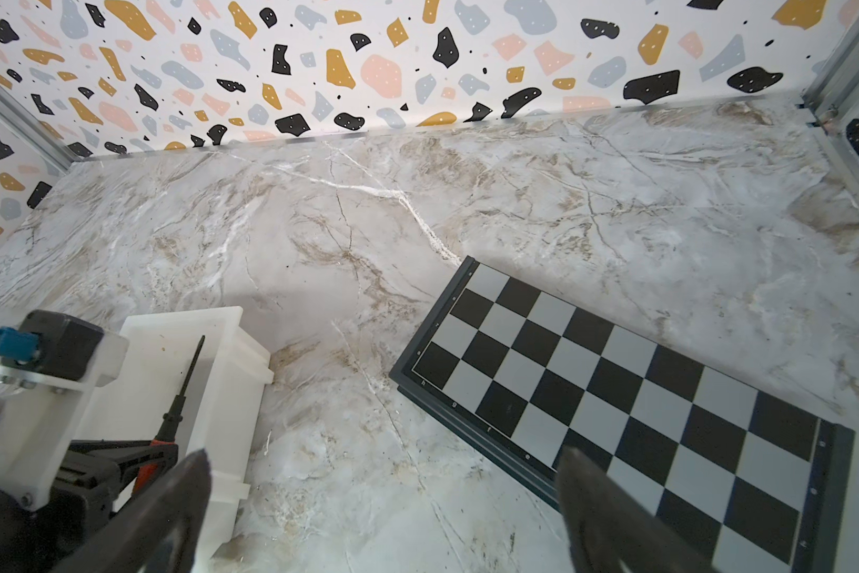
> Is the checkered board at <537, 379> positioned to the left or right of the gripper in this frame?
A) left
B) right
B
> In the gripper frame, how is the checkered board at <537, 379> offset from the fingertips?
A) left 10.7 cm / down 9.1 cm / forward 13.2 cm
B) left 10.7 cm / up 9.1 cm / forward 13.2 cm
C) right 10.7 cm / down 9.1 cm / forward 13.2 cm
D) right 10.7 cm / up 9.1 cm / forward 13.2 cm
C
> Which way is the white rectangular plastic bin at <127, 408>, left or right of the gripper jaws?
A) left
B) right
A
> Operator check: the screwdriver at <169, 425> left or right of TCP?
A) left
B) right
A
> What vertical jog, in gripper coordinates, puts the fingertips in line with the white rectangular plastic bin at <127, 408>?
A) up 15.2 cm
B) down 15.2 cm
B
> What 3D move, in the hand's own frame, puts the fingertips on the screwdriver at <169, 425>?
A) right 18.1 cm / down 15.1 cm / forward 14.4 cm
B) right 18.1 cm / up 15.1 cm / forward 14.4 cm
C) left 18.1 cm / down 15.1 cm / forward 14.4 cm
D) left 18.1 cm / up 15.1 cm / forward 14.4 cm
C
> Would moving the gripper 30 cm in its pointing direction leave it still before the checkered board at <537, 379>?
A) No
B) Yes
A
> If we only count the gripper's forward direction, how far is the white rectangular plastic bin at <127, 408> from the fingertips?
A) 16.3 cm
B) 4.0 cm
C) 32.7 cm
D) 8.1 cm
A
